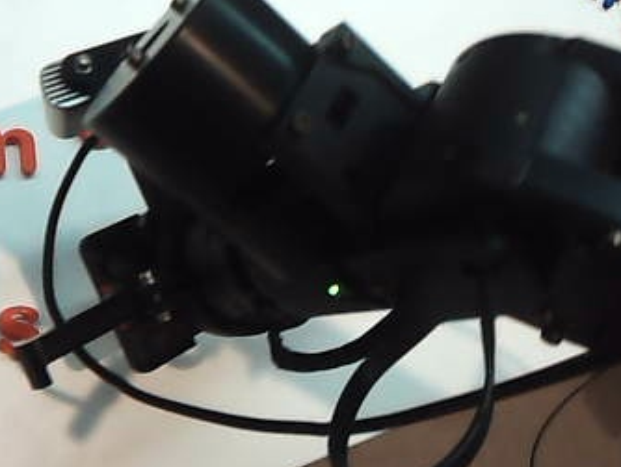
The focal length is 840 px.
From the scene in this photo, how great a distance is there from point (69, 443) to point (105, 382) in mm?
33

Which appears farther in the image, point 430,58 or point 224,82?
point 430,58

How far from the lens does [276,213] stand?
232mm

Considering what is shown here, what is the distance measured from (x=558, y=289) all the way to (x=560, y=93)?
45 mm

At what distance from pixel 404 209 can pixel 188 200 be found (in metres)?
0.064

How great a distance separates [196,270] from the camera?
0.316 m

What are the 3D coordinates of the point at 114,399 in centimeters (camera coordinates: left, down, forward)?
(9.8, 8.2, 42.7)

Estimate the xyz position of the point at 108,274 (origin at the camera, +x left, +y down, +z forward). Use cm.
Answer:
(7.8, 1.6, 32.7)

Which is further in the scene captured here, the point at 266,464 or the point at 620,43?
the point at 620,43

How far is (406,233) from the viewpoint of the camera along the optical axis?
0.660ft

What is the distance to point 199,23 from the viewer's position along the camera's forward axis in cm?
21.0

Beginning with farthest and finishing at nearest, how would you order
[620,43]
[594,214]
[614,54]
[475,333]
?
[620,43] → [475,333] → [614,54] → [594,214]

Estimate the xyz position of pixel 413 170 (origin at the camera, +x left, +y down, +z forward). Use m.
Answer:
(-0.026, -0.016, 0.211)

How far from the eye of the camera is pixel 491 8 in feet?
2.006

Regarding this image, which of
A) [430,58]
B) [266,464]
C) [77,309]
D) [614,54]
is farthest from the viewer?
[430,58]

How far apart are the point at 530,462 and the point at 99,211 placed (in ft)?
3.819

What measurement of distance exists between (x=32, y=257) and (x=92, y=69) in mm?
138

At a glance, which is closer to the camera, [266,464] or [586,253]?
[586,253]

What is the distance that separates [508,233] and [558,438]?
138.7 cm

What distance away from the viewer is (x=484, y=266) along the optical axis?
0.185 meters

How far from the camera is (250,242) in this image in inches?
9.54

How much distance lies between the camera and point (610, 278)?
180 mm

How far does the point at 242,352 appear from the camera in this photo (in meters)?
0.463
